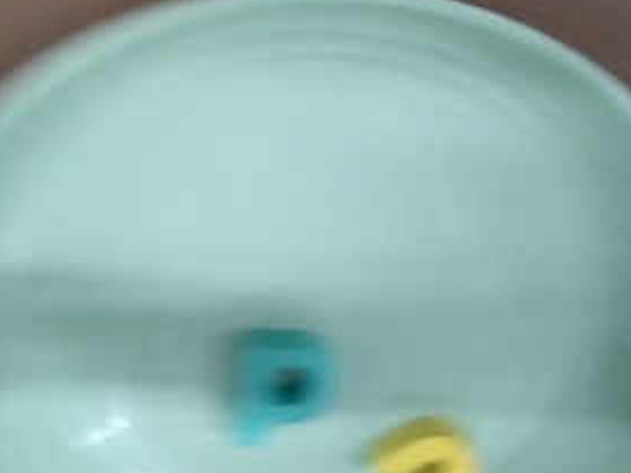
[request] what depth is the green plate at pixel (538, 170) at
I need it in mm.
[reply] About 205 millimetres
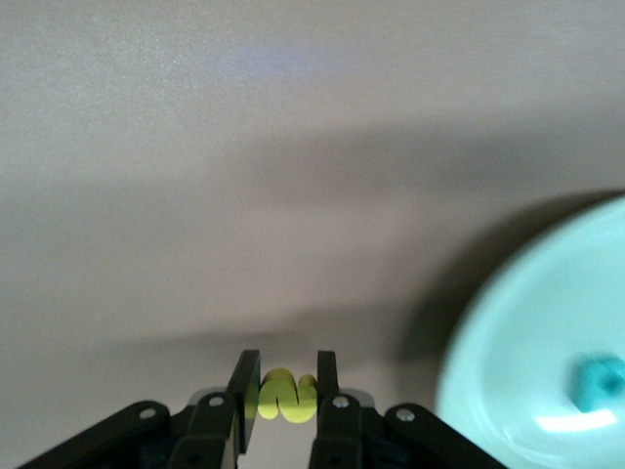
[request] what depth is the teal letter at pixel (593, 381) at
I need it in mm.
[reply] About 191 millimetres
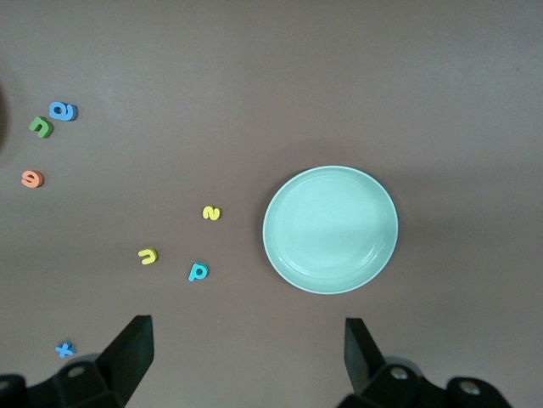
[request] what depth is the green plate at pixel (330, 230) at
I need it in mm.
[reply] About 503 millimetres
